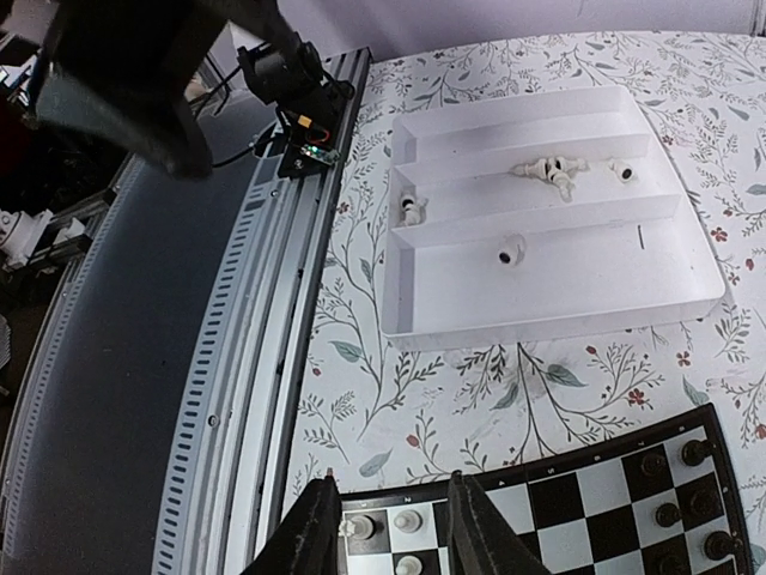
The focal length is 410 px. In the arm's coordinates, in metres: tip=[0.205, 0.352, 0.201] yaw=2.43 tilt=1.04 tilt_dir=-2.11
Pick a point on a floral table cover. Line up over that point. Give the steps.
Floral table cover: pixel (391, 418)
Where the gripper would land: (472, 506)
Error right in the image ≈ -0.055 m
Error up in the image ≈ 0.071 m
Image right, in the arm's axes = (cos(yaw), sin(yaw)) = (cos(2.43), sin(2.43)) = (-0.757, 0.653)
Image up, in the arm's axes = (-sin(yaw), cos(yaw)) = (-0.653, -0.757)
Move = error right · image right + error up · image up = -0.055 · (-0.757, 0.653) + 0.071 · (-0.653, -0.757) = (-0.005, -0.090) m
Target = tip + move = (0.205, 0.352) + (-0.005, -0.090) = (0.200, 0.262) m
Length of the move = √((-0.005)² + (-0.090)²) = 0.090 m
Lined up to begin with (within 0.02 m)? 0.090 ≥ 0.02, so no
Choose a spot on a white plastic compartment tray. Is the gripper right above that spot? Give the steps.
White plastic compartment tray: pixel (620, 258)
Where the gripper would land: (472, 506)
Error right in the image ≈ 0.147 m
Error up in the image ≈ 0.172 m
Image right, in the arm's axes = (cos(yaw), sin(yaw)) = (cos(2.43), sin(2.43)) = (-0.757, 0.653)
Image up, in the arm's axes = (-sin(yaw), cos(yaw)) = (-0.653, -0.757)
Move = error right · image right + error up · image up = 0.147 · (-0.757, 0.653) + 0.172 · (-0.653, -0.757) = (-0.224, -0.034) m
Target = tip + move = (0.205, 0.352) + (-0.224, -0.034) = (-0.019, 0.318) m
Length of the move = √((-0.224)² + (-0.034)²) = 0.227 m
Lined up (within 0.02 m)? 0.227 ≥ 0.02, so no
